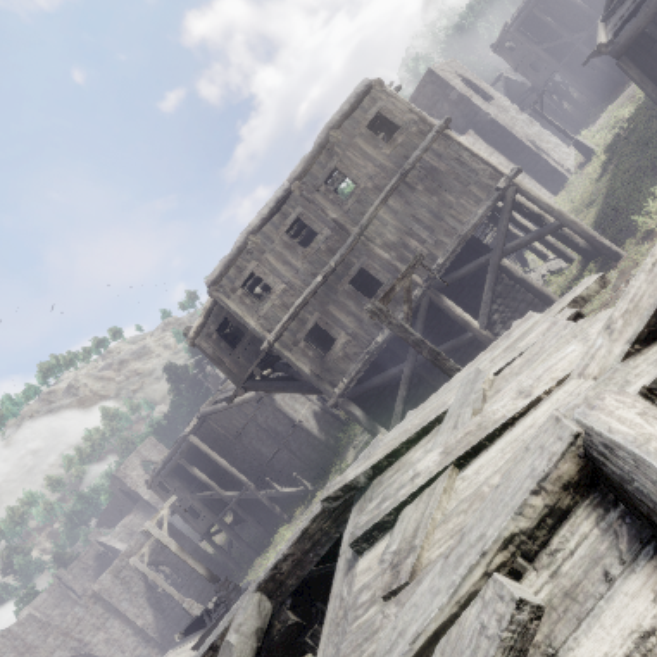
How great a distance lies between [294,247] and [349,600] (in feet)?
50.5

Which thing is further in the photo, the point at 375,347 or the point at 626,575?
the point at 375,347

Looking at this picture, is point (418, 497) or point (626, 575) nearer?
point (626, 575)

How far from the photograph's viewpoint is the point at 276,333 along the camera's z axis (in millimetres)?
18515

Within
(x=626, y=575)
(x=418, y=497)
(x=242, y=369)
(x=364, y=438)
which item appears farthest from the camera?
(x=364, y=438)

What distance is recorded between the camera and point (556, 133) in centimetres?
4748

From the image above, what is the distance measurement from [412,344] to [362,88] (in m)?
11.1

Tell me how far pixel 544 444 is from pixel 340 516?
5175 mm

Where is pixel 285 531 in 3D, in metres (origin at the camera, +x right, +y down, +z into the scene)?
(-2.34, 11.81, 34.23)

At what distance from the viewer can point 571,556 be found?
2225 millimetres

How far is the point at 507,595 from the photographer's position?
6.57 ft

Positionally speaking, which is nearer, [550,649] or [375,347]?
[550,649]

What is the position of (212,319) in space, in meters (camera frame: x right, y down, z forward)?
(-4.23, -0.43, 21.33)

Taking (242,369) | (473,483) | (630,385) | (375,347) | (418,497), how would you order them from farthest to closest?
(242,369), (375,347), (418,497), (473,483), (630,385)

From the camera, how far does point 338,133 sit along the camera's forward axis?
18.0 m

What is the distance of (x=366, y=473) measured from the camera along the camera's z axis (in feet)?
18.9

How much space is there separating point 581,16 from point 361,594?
51.8 meters

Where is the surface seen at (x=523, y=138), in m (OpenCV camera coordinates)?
(12.44, -12.13, 33.09)

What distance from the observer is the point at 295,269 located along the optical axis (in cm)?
1852

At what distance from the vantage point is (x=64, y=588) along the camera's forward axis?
68.1m

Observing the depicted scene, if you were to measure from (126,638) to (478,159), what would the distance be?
41.7 meters

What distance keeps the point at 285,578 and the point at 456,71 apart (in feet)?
117

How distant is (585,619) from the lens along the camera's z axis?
6.58 feet
